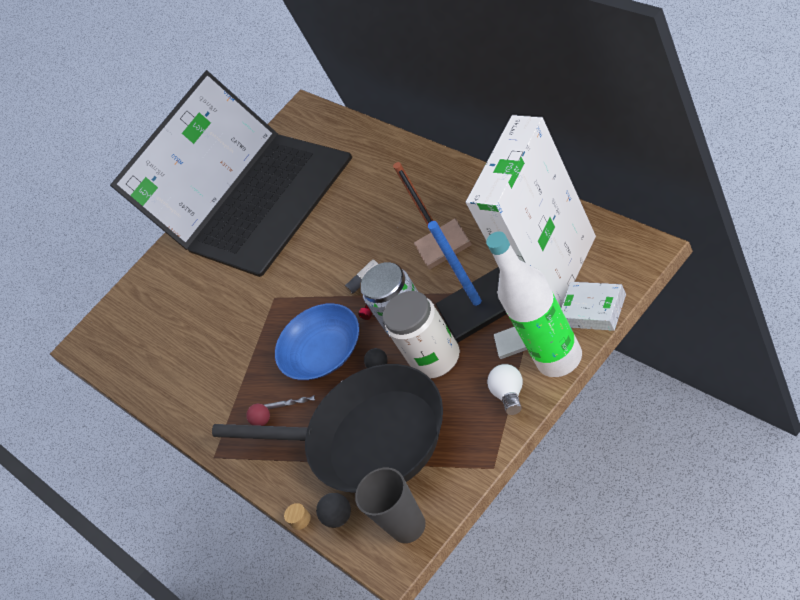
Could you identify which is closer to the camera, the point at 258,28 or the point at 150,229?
the point at 150,229

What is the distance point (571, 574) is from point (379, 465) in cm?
73.5

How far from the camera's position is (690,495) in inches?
108.22

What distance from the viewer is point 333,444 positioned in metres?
2.247

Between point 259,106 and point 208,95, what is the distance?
1.375 m

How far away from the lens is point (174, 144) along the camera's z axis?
106.08 inches

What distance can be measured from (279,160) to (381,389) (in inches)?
26.26

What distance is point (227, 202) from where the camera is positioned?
272.0 cm

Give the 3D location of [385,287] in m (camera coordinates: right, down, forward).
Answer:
(-0.024, -0.021, 2.254)

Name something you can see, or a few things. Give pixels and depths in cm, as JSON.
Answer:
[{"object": "bottle", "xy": [534, 311], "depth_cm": 203.5}, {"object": "tile", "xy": [509, 343], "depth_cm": 222.6}]

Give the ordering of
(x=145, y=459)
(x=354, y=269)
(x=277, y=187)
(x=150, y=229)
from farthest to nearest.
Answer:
(x=150, y=229) → (x=145, y=459) → (x=277, y=187) → (x=354, y=269)

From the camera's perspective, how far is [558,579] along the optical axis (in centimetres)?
275.1

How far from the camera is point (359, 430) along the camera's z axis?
2244 mm

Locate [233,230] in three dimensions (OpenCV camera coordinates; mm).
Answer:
(-324, -135, 2661)

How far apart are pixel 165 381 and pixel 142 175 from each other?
0.429 metres

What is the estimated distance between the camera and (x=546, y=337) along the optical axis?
2081 mm

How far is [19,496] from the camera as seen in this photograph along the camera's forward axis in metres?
3.495

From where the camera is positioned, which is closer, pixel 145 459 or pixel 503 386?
pixel 503 386
